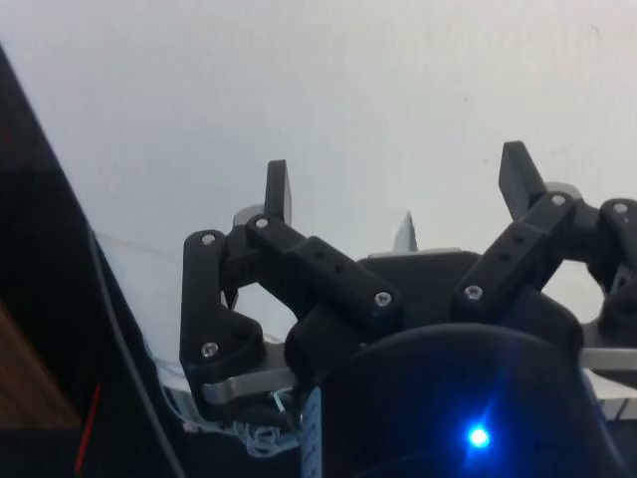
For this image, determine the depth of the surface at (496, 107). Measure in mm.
597 millimeters

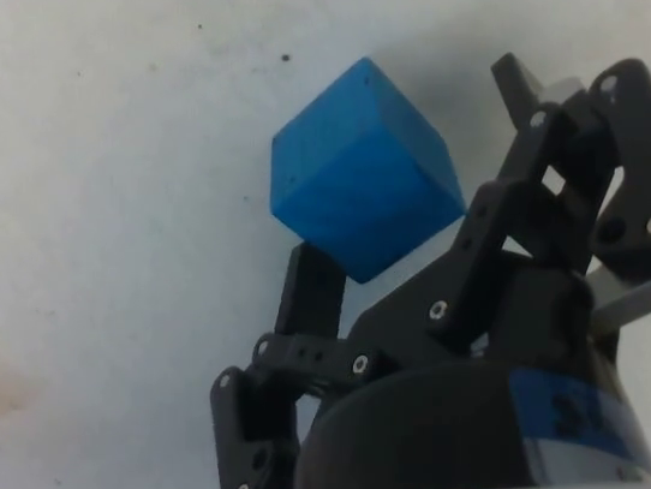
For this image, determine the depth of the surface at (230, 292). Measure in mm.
339 millimeters

